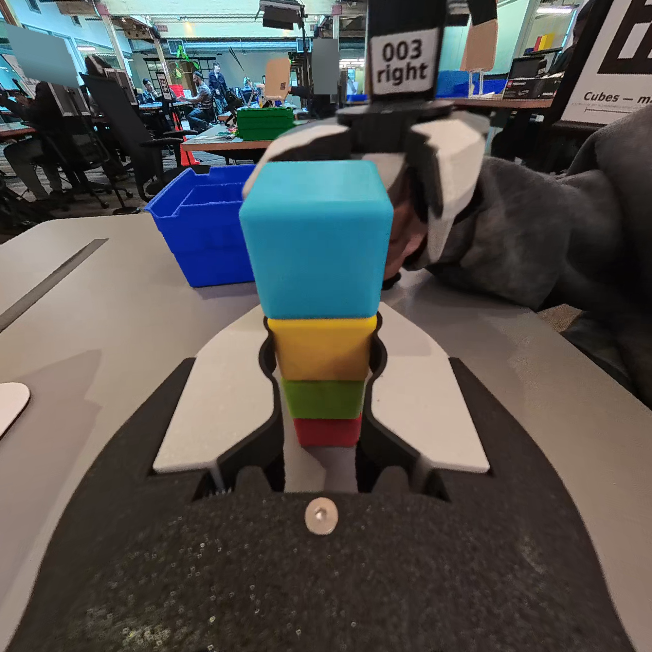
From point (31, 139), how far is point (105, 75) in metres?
0.991

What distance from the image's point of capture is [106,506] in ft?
0.176

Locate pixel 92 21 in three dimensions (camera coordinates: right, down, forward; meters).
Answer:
(-4.174, -5.429, 4.884)

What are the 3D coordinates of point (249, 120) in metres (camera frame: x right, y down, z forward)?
(-0.388, -1.038, 1.380)

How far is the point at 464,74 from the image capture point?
243.4cm

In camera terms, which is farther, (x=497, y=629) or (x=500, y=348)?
(x=500, y=348)

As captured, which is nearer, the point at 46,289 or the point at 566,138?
the point at 46,289

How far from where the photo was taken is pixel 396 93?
18.8 centimetres

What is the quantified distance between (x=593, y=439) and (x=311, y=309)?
23.0cm

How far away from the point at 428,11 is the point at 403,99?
1.62 inches

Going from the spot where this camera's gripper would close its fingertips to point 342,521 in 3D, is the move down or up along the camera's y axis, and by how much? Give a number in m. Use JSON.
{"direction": "down", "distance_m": 0.044}

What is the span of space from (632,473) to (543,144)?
1.802 m

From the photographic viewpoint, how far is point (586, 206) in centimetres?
26.5

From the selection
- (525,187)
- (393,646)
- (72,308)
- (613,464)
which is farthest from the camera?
(72,308)

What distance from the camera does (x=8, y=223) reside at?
228.0 cm

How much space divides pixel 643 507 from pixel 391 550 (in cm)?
22.0

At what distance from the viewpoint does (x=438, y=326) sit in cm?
28.7

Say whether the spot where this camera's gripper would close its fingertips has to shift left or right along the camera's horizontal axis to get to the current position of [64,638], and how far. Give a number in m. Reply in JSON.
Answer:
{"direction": "left", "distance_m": 0.034}

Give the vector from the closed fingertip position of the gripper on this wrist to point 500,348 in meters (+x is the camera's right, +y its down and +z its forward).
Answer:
(0.167, 0.031, 0.117)

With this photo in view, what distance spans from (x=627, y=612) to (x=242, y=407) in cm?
20.6

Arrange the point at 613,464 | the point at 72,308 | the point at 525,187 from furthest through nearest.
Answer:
the point at 72,308 → the point at 525,187 → the point at 613,464

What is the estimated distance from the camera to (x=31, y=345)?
27.9cm

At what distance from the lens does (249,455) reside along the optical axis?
6.7 cm

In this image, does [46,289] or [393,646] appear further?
[46,289]

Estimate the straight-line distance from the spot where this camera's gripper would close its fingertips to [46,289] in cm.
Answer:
42.9

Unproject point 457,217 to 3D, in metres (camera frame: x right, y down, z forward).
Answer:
(0.119, -0.098, 0.249)

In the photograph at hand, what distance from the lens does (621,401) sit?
0.702ft
